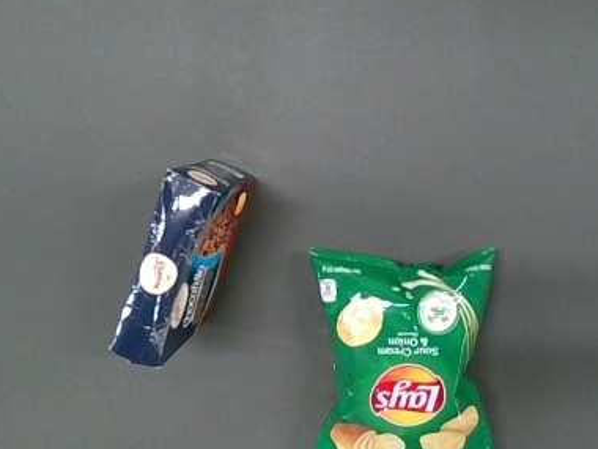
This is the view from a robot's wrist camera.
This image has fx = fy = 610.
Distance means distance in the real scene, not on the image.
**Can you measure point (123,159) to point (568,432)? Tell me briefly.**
My estimate is 489 mm.

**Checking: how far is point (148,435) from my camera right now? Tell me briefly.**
604 mm from the camera.

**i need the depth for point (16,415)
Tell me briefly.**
It's about 616 mm away.

